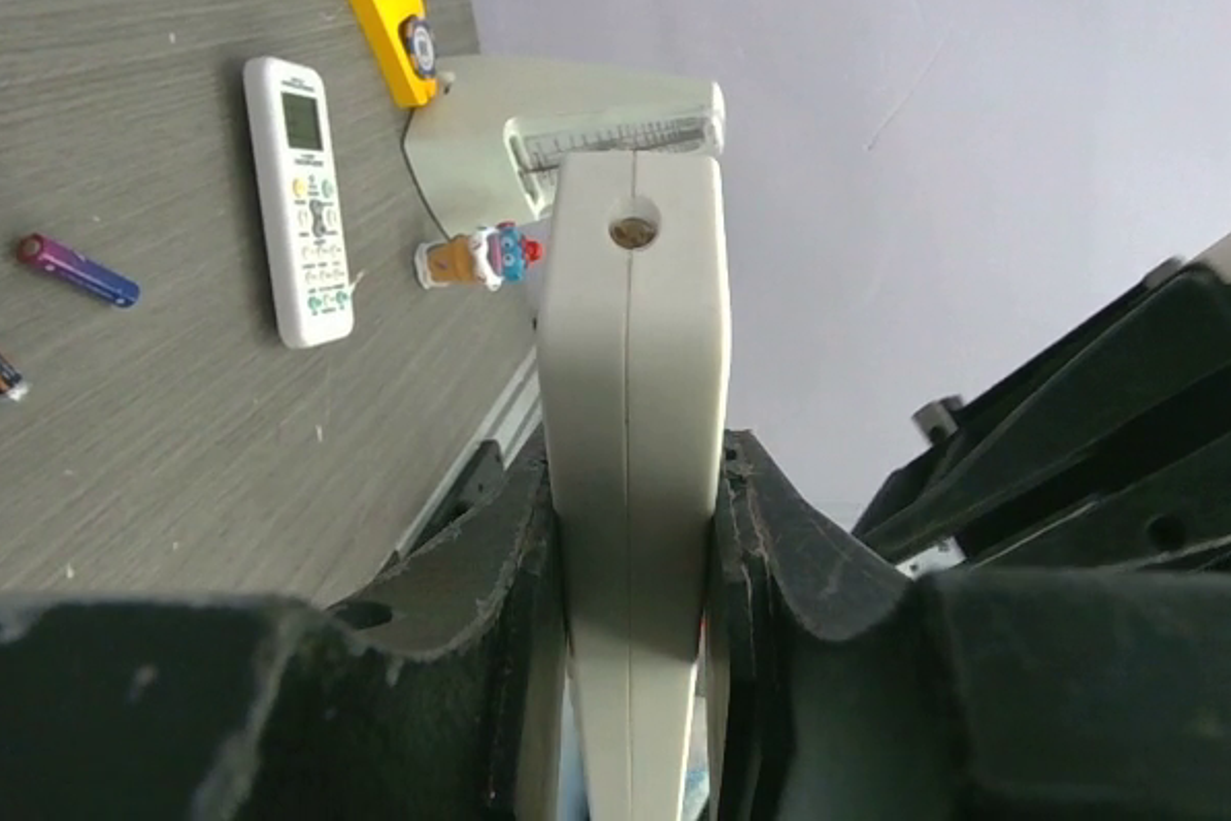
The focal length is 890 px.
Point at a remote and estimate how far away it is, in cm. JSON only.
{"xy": [285, 93], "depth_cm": 40.6}
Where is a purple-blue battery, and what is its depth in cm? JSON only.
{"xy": [44, 252], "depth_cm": 28.5}
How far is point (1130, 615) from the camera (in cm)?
3.4
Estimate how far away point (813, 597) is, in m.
0.075
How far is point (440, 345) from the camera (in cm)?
60.6
